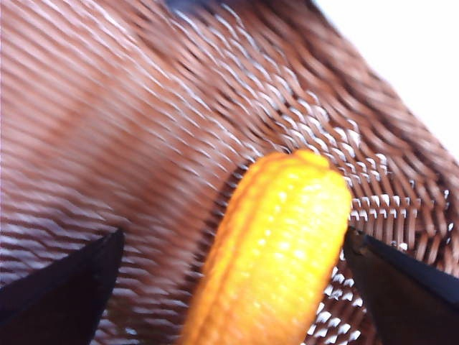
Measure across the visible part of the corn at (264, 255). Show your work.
True span: about 3.4 cm
Edges: (215, 236), (328, 280)
Span in the image = sqrt((328 - 215)^2 + (280 - 236)^2) = 121 px
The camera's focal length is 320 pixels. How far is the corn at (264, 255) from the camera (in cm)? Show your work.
Depth = focal length * true span / span in the image = 320 * 3.4 / 121 = 9.0 cm
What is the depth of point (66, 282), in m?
0.068
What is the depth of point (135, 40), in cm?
10.5
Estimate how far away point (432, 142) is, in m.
0.126
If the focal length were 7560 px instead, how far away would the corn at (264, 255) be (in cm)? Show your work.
Depth = focal length * true span / span in the image = 7560 * 3.4 / 121 = 212.4 cm
